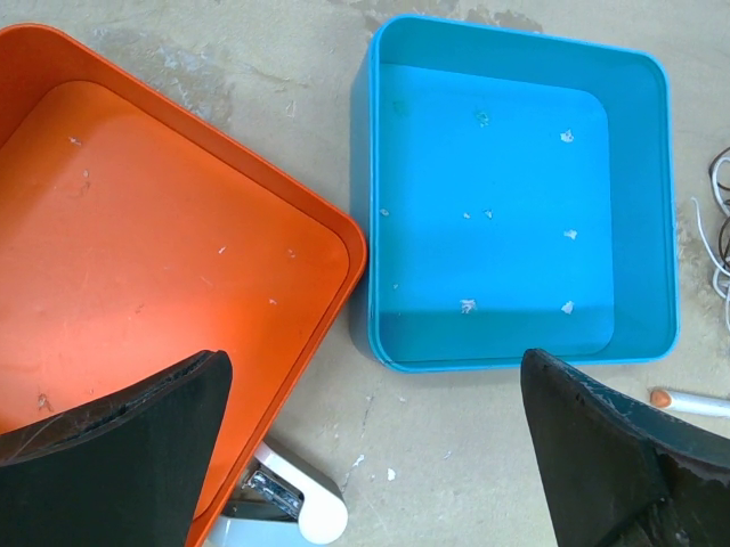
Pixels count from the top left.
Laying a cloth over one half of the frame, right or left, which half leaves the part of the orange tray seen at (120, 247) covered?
Left
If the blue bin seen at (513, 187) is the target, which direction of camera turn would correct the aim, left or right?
Right
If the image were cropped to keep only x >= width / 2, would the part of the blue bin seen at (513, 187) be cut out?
No
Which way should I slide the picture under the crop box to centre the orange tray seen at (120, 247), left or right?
Right
